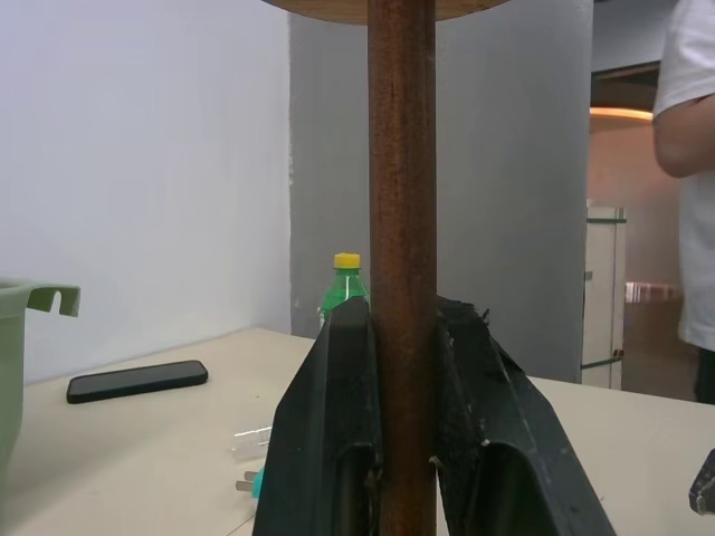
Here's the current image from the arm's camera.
In the real scene, the surface at (355,376) and the surface at (297,106) are separated by 85.2 centimeters, point to point.
The real-world distance between the surface at (375,283) and the surface at (432,481) is approximately 3.7 centimeters.
Measured from the camera, the surface at (432,481) is 7.7 centimeters away.
The vector from the surface at (163,346) to the surface at (163,398) has a length of 18.9 centimeters.
From the lens, the surface at (375,283) is about 7.8 centimeters away.
Between the surface at (163,346) and the surface at (297,106), the more distant from the lens is the surface at (297,106).
Looking at the surface at (355,376) and the surface at (226,518), the one further back is the surface at (226,518).
The surface at (163,398) has a depth from the camera of 47.4 centimeters.
